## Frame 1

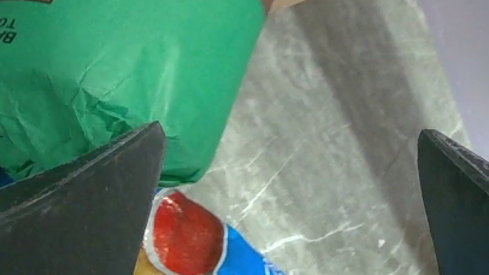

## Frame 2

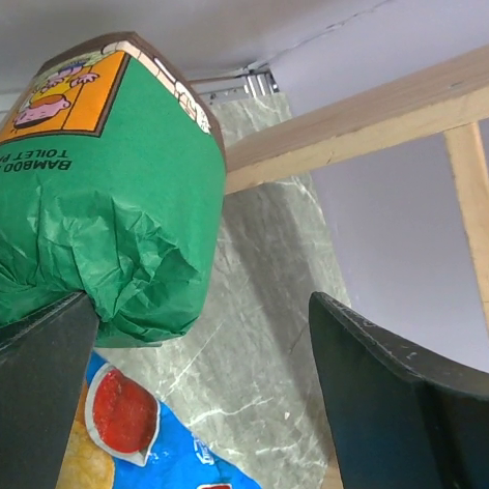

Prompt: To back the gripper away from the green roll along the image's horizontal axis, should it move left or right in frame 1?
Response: right

